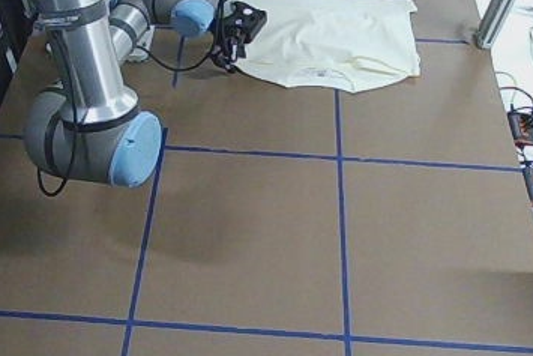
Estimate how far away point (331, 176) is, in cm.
121.2
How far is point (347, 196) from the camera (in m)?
1.181
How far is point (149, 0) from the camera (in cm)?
110.0
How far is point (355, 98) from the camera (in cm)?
134.2
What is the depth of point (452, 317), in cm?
103.1
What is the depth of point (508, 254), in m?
1.099
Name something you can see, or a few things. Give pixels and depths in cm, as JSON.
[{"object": "cream long-sleeve cat shirt", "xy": [347, 42], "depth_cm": 144.9}]
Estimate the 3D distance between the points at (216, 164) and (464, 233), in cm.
53.6
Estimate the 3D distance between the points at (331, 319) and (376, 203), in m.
0.277
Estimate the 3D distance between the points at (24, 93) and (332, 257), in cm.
81.5
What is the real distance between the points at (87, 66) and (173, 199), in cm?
47.6
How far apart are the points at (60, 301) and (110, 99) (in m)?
0.458
